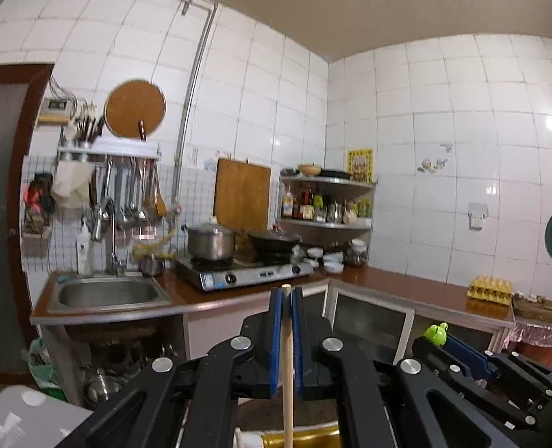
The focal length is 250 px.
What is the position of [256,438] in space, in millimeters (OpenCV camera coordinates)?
(-37, 361, 307)

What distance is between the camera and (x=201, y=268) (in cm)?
109.6

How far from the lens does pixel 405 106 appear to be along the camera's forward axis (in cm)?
163.5

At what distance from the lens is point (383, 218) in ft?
5.90

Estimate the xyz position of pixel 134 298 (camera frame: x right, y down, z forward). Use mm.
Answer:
(-574, 294, 869)

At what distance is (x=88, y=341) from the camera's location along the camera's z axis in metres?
0.68

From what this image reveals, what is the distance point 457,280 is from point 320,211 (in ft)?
3.72

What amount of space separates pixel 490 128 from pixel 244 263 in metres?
1.83

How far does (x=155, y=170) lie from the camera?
1.25 metres

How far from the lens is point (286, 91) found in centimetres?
187.5

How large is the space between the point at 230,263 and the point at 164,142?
791mm

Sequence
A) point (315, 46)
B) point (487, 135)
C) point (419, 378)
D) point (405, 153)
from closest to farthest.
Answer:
1. point (419, 378)
2. point (487, 135)
3. point (405, 153)
4. point (315, 46)

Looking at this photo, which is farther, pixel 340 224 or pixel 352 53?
pixel 352 53

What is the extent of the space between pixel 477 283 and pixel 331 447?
1381 mm

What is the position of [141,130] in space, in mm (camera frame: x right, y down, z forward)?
(-744, -520, 1175)

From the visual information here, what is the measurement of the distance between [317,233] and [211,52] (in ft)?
5.43

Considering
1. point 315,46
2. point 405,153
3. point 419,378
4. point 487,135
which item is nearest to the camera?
point 419,378

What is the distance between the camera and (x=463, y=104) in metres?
1.27

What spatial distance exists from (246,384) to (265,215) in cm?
175.7

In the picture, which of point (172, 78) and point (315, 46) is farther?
point (315, 46)

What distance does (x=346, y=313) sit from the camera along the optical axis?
55.12 inches

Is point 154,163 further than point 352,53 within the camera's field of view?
No

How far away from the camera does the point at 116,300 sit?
0.81 metres
